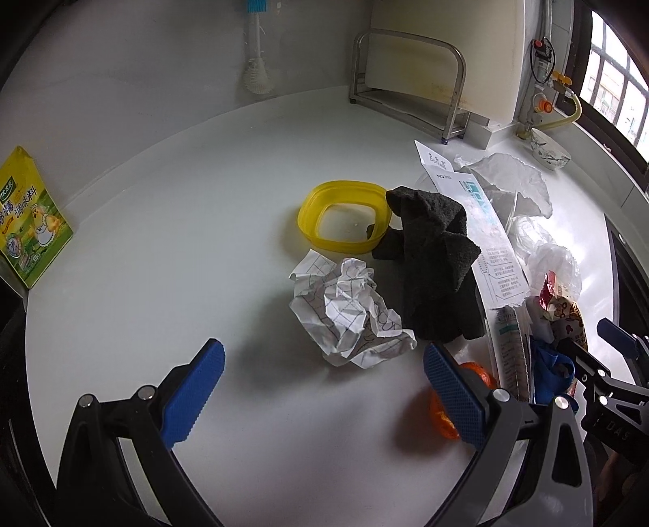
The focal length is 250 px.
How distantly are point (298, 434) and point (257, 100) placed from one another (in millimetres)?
423

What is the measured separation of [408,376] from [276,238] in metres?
0.145

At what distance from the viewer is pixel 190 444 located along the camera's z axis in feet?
0.360

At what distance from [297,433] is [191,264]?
0.152 meters

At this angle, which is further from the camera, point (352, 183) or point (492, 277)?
point (352, 183)

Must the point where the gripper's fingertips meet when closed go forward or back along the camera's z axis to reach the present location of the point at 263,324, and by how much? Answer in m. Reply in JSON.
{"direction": "forward", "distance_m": 0.029}

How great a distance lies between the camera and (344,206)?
226mm

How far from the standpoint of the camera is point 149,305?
0.534 feet

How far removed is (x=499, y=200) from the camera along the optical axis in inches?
6.60

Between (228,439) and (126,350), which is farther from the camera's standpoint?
(126,350)

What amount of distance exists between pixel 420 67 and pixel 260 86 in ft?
0.824

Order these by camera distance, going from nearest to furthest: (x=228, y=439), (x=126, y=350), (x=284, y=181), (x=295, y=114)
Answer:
(x=228, y=439)
(x=126, y=350)
(x=284, y=181)
(x=295, y=114)

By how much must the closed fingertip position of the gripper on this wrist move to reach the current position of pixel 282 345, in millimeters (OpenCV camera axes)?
(-27, 12, 21)

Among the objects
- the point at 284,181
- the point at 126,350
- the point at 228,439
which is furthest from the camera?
the point at 284,181

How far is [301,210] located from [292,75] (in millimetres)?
300

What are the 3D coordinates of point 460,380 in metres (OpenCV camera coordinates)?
(0.050, 0.040, 0.075)

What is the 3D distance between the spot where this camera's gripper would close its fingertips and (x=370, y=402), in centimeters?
5.1

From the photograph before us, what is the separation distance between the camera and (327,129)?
1.081ft

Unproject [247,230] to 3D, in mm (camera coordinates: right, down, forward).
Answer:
(-67, -36, 207)

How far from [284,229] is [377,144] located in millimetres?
200

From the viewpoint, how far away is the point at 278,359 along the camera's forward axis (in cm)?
14.7

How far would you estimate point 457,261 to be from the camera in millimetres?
121

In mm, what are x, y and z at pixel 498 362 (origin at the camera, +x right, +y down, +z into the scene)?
(99, 52, 109)

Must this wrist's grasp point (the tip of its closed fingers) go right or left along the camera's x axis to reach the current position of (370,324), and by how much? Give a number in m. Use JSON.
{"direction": "right", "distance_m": 0.025}

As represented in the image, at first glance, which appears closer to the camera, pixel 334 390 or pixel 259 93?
pixel 334 390

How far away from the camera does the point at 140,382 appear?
0.128 meters

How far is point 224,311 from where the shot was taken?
0.538 feet
